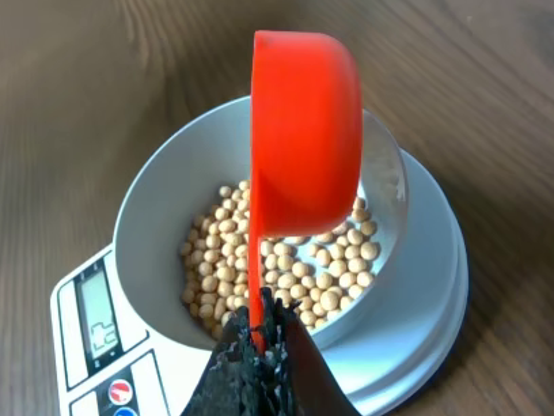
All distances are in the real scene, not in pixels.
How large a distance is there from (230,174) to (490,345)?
0.142 meters

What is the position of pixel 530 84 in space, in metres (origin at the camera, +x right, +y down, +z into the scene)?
(0.151, -0.074, 0.269)

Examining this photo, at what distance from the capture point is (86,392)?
8.80 inches

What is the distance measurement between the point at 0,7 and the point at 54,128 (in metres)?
0.400

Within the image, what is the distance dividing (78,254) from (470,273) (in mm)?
247

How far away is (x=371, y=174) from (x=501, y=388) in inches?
4.06

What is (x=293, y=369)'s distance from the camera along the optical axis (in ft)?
0.227

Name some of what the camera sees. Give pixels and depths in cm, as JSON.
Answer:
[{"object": "bowl", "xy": [147, 216], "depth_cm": 19.8}, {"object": "beans", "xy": [288, 264], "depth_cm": 19.4}, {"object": "scoop", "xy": [304, 128], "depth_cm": 10.4}]

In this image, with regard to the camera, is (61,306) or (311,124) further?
(61,306)

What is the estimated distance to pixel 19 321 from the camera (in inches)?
11.20

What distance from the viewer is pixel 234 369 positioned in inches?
2.95

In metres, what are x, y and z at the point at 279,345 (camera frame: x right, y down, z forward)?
(0.000, 0.025, 0.080)

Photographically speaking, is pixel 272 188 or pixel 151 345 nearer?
pixel 272 188

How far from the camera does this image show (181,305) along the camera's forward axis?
0.636 feet

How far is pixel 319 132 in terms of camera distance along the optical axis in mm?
104

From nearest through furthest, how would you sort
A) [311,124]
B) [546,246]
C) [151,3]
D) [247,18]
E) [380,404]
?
1. [311,124]
2. [380,404]
3. [546,246]
4. [247,18]
5. [151,3]

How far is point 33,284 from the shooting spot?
29.9 centimetres

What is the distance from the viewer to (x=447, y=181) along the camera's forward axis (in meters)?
0.249
